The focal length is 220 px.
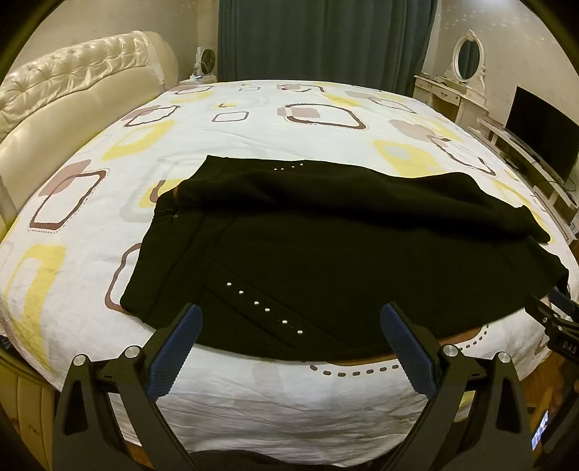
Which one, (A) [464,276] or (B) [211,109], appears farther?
(B) [211,109]

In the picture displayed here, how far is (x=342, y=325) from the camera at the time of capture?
0.183m

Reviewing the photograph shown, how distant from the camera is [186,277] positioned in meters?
0.206

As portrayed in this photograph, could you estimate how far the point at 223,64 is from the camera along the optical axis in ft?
6.972

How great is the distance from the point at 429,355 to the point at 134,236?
0.332 metres

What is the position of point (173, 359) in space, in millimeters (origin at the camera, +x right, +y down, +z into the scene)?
(-50, 49, 73)

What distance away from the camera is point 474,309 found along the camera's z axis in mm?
189

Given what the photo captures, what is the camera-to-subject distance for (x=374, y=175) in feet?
1.006

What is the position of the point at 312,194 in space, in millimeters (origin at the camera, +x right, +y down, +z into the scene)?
(26, -59, 271)

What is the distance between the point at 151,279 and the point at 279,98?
2.766 feet

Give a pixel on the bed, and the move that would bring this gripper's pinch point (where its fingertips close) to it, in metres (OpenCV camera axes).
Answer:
(253, 120), offset (-0.108, -0.377, 0.423)

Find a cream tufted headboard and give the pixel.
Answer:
(72, 91)

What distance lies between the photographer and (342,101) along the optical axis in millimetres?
799

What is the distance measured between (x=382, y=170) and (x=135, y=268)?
434 mm

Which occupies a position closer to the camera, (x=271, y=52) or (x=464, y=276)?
(x=464, y=276)

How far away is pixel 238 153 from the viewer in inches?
15.95

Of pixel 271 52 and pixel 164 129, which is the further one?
pixel 271 52

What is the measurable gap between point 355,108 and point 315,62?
228.1cm

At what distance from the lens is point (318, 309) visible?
0.191 meters
